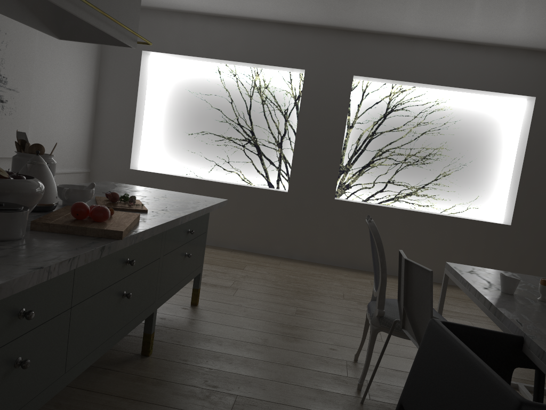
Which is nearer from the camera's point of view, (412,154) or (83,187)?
(83,187)

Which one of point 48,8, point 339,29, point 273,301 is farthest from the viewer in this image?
point 339,29

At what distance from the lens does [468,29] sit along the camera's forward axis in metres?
4.16

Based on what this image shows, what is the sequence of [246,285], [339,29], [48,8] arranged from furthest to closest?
[339,29], [246,285], [48,8]

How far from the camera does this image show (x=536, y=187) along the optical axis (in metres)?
4.63

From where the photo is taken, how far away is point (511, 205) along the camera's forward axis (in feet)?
15.6

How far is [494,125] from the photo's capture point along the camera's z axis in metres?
5.01

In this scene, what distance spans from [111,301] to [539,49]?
177 inches

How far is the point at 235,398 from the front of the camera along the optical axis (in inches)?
81.3

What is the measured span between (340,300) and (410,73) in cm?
241

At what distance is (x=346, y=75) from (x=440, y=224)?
1.78 m

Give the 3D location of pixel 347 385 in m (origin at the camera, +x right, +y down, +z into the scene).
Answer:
(0.37, 0.89, 2.33)

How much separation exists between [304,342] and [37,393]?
5.50 ft

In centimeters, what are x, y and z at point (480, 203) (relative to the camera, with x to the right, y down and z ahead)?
(223, -2, 510)

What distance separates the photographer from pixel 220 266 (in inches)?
167

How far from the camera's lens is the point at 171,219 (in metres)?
2.10

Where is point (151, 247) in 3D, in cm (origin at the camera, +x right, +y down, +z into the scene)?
(-55, 19, 214)

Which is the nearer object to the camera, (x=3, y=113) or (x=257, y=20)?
(x=3, y=113)

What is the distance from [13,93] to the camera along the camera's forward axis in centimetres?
375

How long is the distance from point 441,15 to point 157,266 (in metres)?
3.14

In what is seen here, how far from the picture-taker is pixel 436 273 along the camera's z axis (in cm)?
482

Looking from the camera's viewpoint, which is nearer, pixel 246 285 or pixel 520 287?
pixel 520 287

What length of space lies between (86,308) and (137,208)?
2.23 ft
